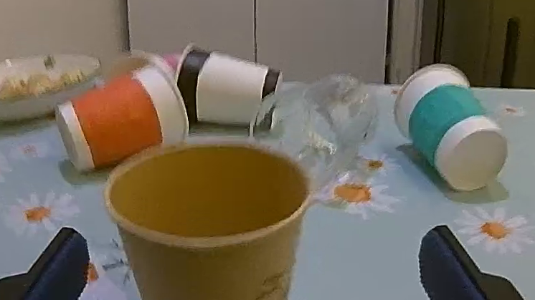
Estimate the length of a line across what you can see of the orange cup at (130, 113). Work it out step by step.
Actual size ≈ 9.8 cm
Opposite edges: (61, 138), (180, 97)
Size in pixels = √((180 - 61)² + (138 - 97)²) = 126 px
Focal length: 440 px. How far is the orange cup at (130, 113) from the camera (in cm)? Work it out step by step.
Depth = focal length · actual size / size in pixels = 440 · 9.8 / 126 = 34.2 cm
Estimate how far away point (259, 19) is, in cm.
163.4
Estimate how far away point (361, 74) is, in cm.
167.3
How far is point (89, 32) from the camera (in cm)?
141.6
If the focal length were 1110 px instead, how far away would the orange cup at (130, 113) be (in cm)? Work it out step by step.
Depth = focal length · actual size / size in pixels = 1110 · 9.8 / 126 = 86.3 cm
